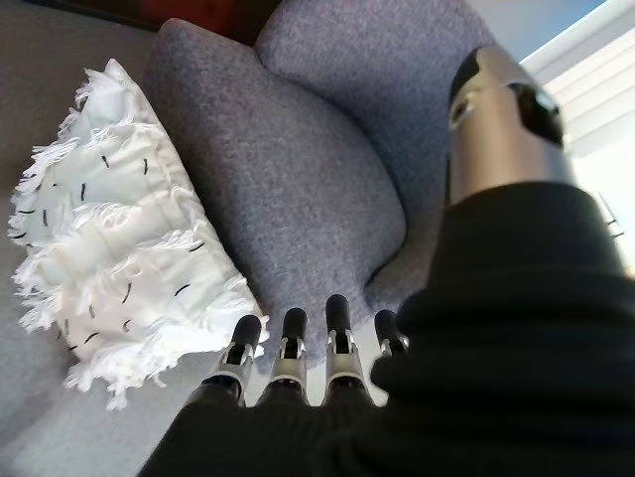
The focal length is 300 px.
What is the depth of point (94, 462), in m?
0.512
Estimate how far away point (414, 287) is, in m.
0.532
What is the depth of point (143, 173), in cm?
40.5
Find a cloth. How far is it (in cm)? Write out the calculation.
Position in the image: (126, 267)
Edges: (48, 146), (169, 367)
Size in the image = √((169 − 48)² + (367 − 146)²) = 252 px
Actual size ≈ 33.9 cm
Depth = focal length × actual size ÷ size in the image = 300 × 33.9 ÷ 252 = 40.4 cm
